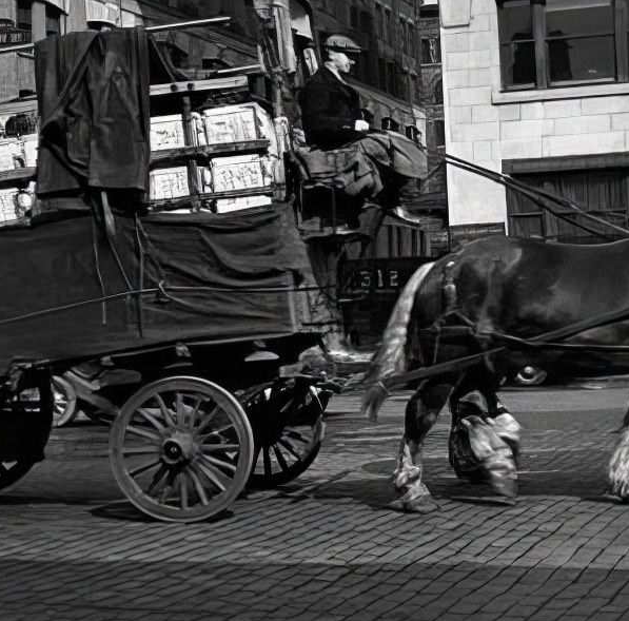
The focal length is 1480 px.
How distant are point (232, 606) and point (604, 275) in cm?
389

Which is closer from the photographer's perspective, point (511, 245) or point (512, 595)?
point (512, 595)

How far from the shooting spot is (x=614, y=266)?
9.84 m

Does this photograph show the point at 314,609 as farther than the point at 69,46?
No

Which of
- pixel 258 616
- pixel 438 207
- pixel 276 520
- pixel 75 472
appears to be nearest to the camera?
pixel 258 616

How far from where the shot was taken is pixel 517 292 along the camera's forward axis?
984 centimetres

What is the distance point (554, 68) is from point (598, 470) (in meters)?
18.8

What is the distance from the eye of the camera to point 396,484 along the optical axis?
976 centimetres

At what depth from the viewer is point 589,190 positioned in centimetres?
2879

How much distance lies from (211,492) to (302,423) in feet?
3.36

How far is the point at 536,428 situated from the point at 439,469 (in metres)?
3.85

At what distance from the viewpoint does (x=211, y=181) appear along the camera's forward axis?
32.7 feet

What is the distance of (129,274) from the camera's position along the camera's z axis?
986 cm

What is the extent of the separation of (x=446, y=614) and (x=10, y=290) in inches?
176

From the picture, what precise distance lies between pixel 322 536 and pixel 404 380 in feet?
4.60

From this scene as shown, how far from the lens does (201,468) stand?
9.66 m

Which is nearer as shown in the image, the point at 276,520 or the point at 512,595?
the point at 512,595

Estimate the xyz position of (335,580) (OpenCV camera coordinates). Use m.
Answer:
(0.11, 1.37, 7.67)

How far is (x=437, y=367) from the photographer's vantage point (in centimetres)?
979

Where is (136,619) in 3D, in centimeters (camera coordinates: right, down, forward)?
(-81, 141, 696)

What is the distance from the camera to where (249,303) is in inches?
386

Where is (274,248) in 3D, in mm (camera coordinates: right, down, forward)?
(-262, -409, 9772)

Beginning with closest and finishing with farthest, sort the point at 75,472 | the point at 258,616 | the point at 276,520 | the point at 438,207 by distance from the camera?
the point at 258,616 < the point at 276,520 < the point at 75,472 < the point at 438,207
